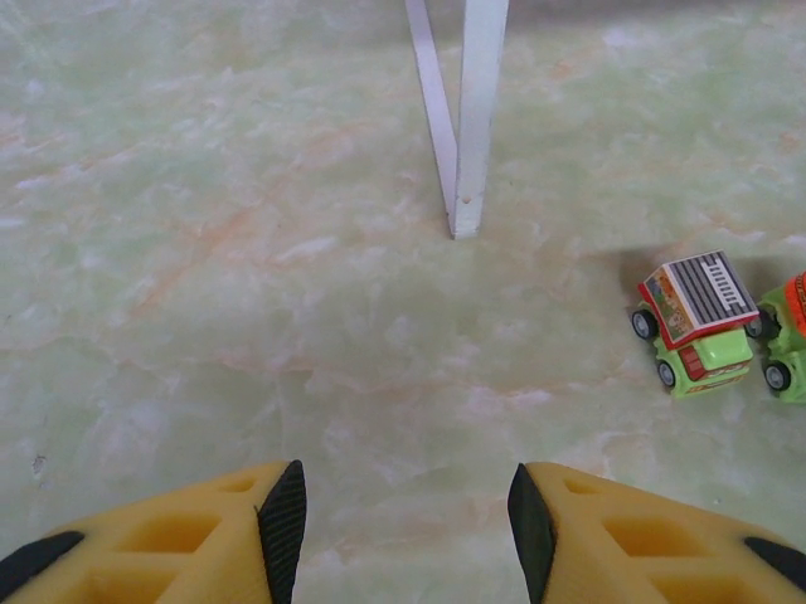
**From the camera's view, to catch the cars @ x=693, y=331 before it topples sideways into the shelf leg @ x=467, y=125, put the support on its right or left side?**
left

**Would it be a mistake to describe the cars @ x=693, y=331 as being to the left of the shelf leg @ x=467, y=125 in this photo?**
yes

